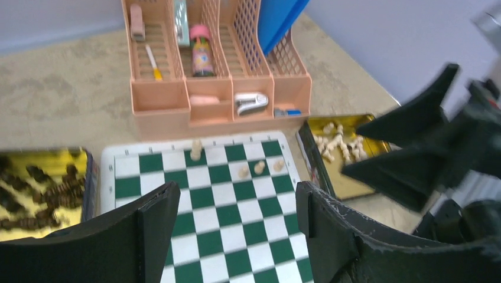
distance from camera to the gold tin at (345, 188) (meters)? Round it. 0.50 meters
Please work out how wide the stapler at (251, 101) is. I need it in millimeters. 40 millimeters
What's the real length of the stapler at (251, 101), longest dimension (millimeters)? 61 millimeters
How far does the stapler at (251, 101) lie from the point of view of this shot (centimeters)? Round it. 48 centimeters
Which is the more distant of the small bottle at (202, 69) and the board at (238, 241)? the small bottle
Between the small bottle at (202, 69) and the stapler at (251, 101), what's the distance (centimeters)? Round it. 12 centimeters
